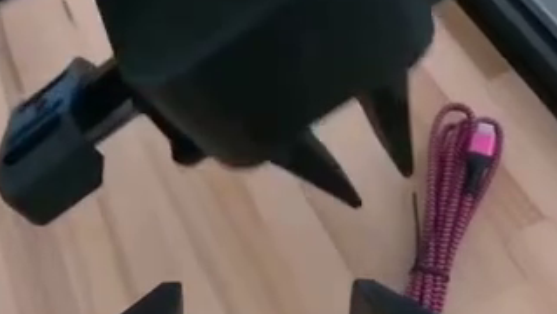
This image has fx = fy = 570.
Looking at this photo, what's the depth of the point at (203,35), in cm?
~9.2 cm
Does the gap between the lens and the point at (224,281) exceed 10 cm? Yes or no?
yes
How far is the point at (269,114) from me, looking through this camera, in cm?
~10.3 cm
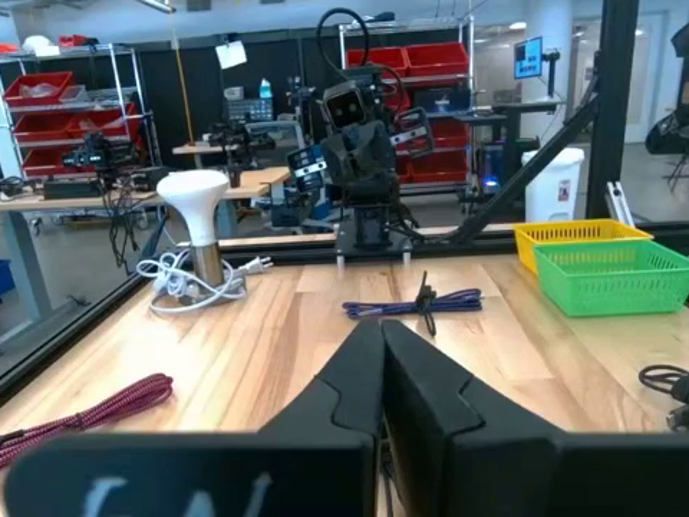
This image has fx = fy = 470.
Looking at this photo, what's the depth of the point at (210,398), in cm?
~42.8 cm
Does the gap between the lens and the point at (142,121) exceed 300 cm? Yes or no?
yes
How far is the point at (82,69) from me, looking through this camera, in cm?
~452.1 cm
